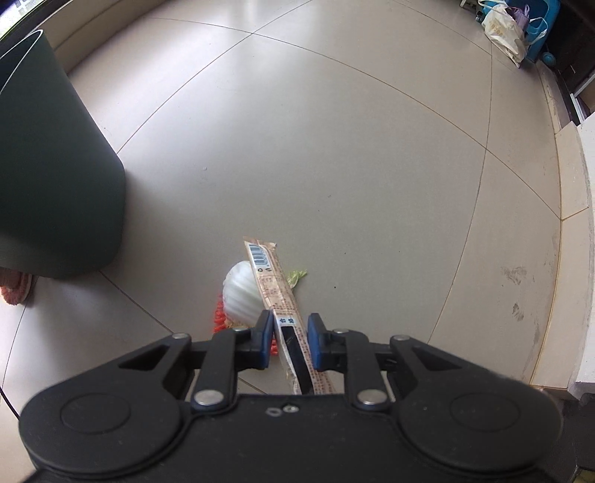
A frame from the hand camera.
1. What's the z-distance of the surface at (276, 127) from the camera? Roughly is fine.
41 cm
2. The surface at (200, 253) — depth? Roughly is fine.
35 cm
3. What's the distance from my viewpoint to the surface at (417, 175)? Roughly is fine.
41 cm
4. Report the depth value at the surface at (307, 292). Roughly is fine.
35 cm
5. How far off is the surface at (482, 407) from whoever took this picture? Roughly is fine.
5 cm
